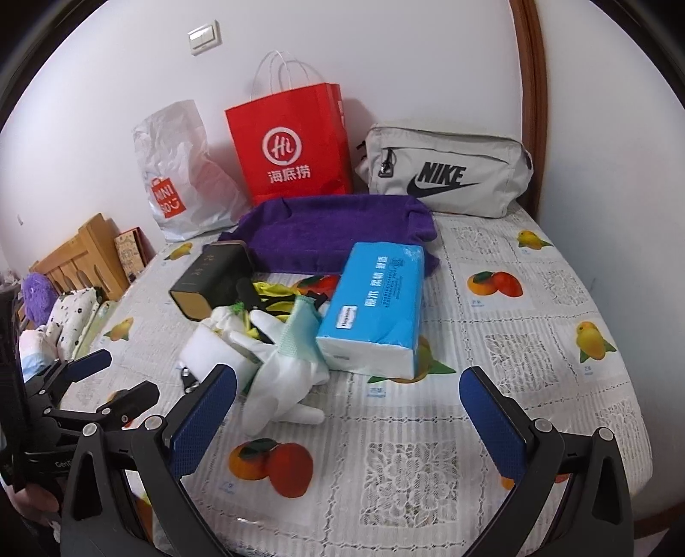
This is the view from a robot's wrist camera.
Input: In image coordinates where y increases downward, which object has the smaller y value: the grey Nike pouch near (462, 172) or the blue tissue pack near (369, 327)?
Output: The grey Nike pouch
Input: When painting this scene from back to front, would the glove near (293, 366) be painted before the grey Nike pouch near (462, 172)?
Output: No
